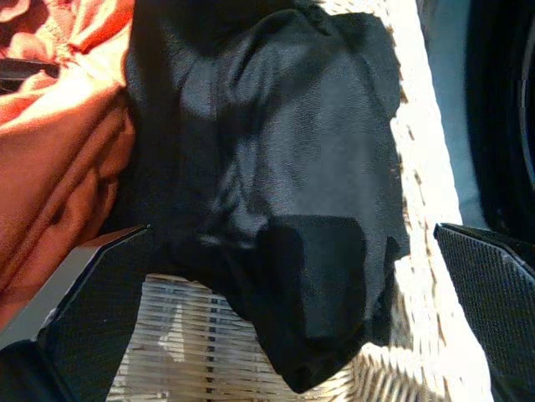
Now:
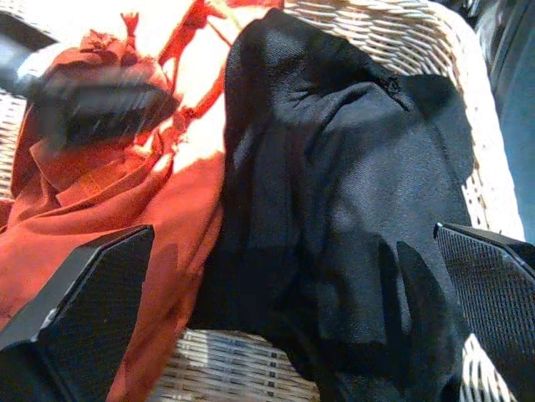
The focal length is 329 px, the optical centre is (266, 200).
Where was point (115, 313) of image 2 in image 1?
on the gripper
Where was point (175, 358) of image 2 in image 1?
hidden
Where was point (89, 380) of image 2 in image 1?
on the gripper
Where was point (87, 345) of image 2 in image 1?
on the gripper
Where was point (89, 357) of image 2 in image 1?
on the gripper
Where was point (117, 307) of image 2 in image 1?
on the gripper
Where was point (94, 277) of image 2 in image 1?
on the gripper
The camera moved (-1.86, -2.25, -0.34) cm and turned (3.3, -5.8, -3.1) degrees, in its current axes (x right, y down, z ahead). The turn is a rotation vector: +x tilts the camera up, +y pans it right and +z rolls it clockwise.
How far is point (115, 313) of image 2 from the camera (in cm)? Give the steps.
Same point in image 1: it moves with the camera, so can't triangulate
Depth ≈ 7.8 cm
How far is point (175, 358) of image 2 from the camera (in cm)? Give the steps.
Same point in image 1: hidden, so can't triangulate
Depth ≈ 18.1 cm
